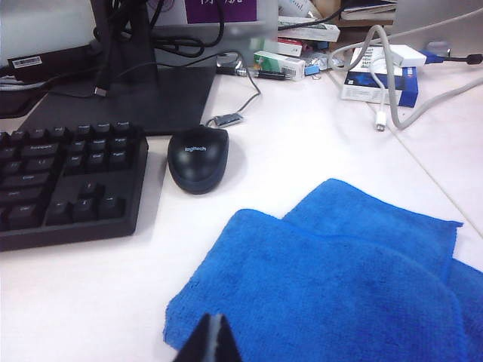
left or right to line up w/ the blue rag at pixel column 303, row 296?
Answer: My answer: right.
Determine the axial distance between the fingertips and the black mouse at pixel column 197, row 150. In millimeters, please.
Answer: 238 millimeters more.
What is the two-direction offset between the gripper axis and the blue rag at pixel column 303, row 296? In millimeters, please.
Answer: Move 43 millimeters right and 89 millimeters down.
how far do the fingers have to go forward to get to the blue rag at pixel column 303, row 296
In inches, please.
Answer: The blue rag at pixel column 303, row 296: 3.6 inches.
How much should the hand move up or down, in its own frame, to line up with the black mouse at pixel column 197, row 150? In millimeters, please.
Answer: The gripper should go 54 millimeters down.
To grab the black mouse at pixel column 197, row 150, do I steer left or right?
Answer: Looks like left.
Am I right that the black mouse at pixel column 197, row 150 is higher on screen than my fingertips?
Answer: Yes.
